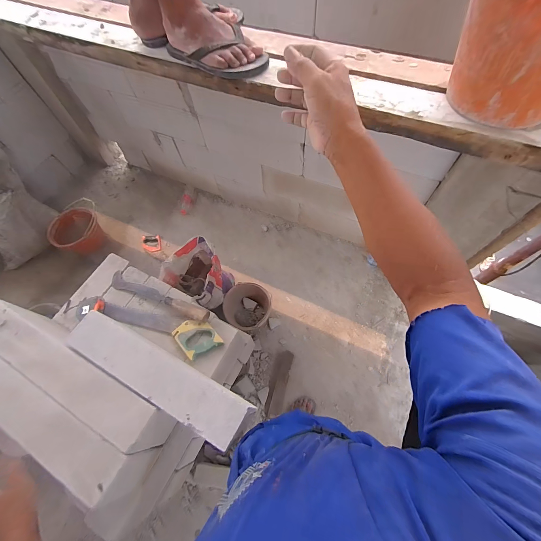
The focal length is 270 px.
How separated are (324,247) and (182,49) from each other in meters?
1.23

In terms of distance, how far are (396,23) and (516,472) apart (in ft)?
3.40

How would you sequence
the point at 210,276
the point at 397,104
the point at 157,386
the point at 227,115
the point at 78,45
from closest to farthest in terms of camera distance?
the point at 397,104 < the point at 157,386 < the point at 78,45 < the point at 210,276 < the point at 227,115

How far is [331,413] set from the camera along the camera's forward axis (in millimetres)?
1267

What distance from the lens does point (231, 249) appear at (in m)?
1.73

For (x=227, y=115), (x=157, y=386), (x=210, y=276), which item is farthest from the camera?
(x=227, y=115)

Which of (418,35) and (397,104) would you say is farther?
(418,35)

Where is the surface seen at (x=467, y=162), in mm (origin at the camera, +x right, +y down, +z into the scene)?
(710, -387, 958)

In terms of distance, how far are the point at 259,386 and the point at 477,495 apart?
1245mm

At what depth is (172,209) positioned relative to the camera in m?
1.88

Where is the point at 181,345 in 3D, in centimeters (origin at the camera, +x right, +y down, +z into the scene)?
(-28.4, 23.8, 84.9)

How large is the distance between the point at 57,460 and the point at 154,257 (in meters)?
1.33

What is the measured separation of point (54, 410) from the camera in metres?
0.57

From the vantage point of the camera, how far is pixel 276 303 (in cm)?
156.9

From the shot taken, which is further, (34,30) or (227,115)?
(227,115)

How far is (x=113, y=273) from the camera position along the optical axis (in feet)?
3.26

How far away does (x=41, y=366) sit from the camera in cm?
65.4

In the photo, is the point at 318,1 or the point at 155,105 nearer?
the point at 318,1

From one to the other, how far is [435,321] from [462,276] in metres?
0.06

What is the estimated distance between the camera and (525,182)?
3.114 ft

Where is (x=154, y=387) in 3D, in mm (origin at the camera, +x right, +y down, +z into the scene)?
(-272, 274, 625)

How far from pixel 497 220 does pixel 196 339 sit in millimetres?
1219

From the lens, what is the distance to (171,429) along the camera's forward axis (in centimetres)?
73.6
